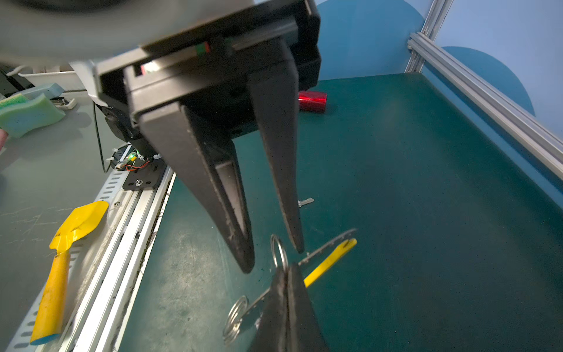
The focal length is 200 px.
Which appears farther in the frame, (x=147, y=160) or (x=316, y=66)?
(x=147, y=160)

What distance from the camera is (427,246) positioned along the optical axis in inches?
12.62

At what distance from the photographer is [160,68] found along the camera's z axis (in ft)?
0.269

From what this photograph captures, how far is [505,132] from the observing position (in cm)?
42.8

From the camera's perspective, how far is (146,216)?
383 millimetres

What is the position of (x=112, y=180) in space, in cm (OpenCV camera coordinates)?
(-37.1, 3.3, 43.0)

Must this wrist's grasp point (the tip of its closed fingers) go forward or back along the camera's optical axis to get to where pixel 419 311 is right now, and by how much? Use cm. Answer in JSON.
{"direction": "forward", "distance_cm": 17.4}

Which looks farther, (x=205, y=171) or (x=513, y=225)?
(x=513, y=225)

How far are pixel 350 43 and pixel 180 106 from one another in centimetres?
68.5

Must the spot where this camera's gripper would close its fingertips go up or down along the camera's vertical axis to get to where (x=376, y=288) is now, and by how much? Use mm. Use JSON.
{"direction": "down", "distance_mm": 117}

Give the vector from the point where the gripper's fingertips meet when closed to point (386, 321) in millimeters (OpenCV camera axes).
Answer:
(139, 145, 169)

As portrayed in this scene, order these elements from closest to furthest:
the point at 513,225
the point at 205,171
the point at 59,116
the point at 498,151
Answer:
the point at 205,171
the point at 513,225
the point at 498,151
the point at 59,116

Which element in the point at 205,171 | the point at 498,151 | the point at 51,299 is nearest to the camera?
the point at 205,171

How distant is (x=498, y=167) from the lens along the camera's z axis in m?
0.414

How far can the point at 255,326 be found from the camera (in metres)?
0.266

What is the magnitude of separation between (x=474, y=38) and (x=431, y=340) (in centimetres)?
63.3

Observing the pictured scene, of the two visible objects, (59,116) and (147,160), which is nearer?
(147,160)

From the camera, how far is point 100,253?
334 mm

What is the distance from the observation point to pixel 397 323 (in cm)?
26.2

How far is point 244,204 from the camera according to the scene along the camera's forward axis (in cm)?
11.9

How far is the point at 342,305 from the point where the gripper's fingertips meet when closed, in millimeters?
241

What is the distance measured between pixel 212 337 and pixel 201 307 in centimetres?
3.8

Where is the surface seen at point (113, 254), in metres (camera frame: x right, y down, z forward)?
(-0.287, 0.142, 0.336)

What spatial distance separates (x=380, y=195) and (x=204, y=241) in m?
0.335

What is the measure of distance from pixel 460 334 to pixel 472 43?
23.88 inches

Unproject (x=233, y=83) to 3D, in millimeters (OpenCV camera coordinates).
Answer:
(-20, -32, 83)

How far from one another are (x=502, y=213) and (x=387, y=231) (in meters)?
0.211
